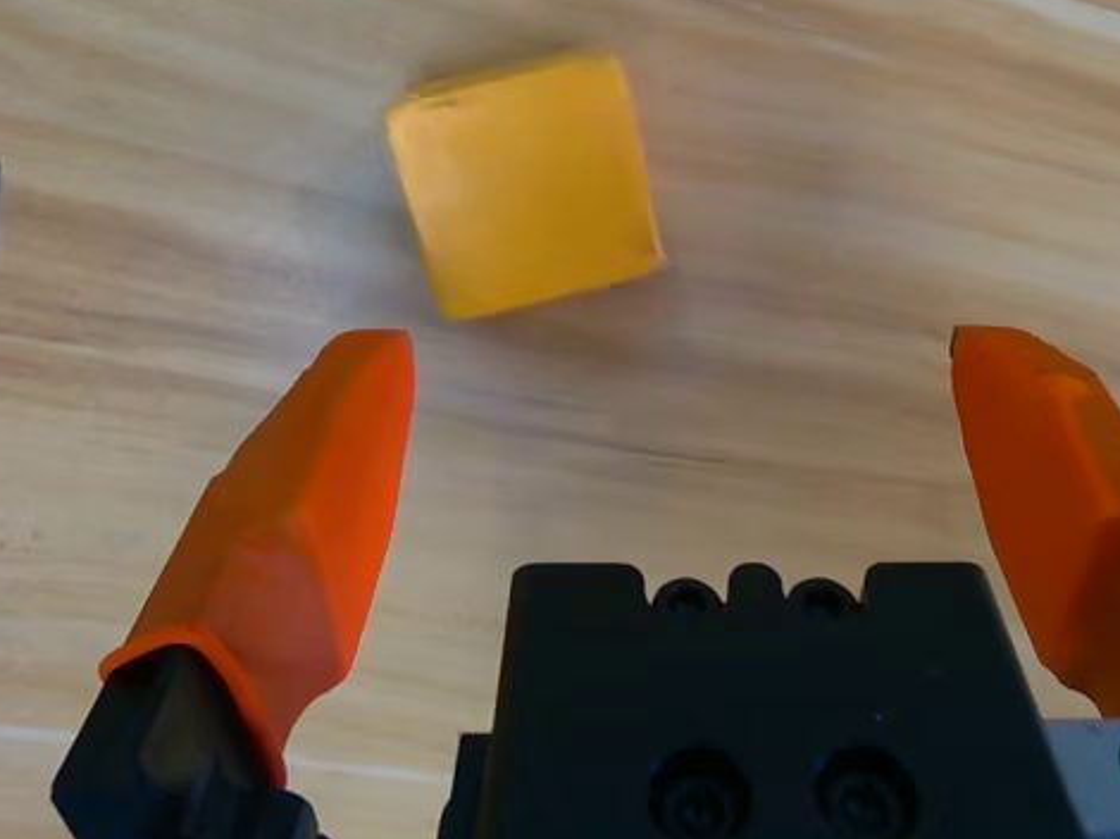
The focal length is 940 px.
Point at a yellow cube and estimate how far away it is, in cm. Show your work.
Pixel: (523, 175)
Edge pixels: (411, 209), (642, 159)
Size in pixels = √((642 − 411)² + (209 − 159)²) = 236 px
Actual size ≈ 4.0 cm
Depth = focal length × actual size ÷ size in pixels = 940 × 4.0 ÷ 236 = 15.9 cm
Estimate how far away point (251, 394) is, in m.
0.201
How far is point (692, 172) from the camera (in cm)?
20.3
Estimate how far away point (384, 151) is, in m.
0.192
